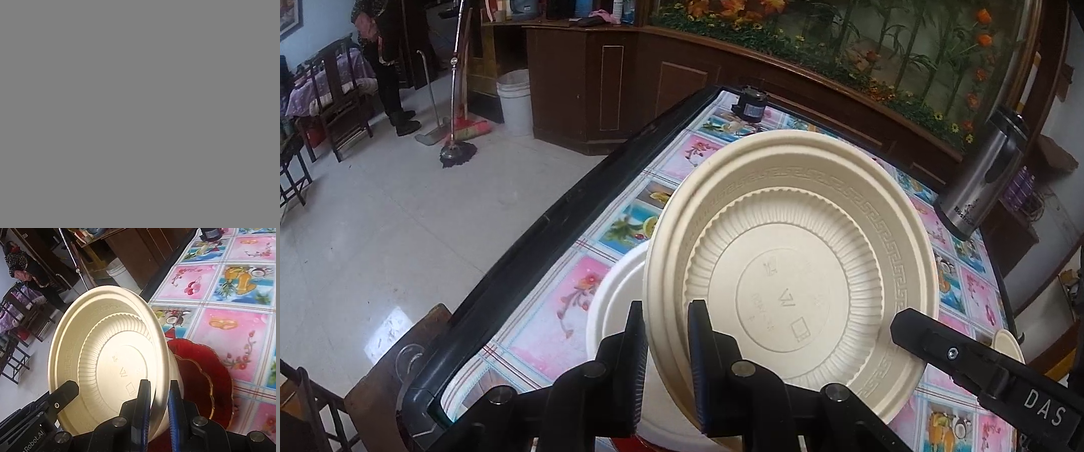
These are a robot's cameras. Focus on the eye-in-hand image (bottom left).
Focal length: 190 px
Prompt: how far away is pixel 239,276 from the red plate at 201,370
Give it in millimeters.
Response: 245 millimeters

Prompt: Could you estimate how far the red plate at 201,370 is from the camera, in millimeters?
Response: 251 millimeters

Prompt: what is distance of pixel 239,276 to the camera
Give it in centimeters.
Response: 34.9 centimeters

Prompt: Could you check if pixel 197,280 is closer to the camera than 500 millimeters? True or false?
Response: true

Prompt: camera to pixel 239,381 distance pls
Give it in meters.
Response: 0.237 meters

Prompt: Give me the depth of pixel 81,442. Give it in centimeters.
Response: 7.4 centimeters

